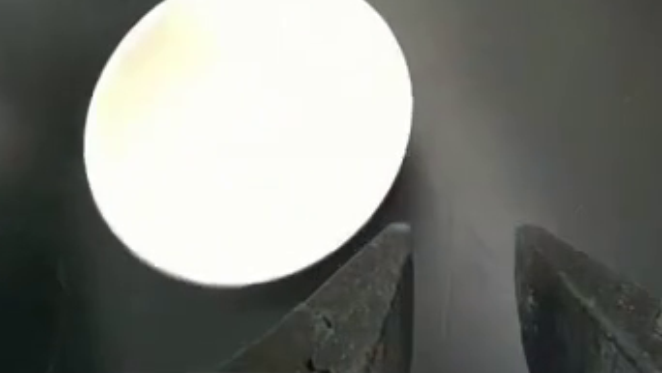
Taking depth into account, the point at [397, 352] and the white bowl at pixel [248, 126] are 234 millimeters apart.
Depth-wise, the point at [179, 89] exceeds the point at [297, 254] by 43 millimeters.
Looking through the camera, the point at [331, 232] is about 269 millimeters away.
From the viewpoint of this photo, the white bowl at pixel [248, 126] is 305 millimeters away.
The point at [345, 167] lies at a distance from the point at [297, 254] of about 44 millimeters.
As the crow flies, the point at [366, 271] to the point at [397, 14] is 303 millimeters.
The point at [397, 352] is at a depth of 81 millimeters.
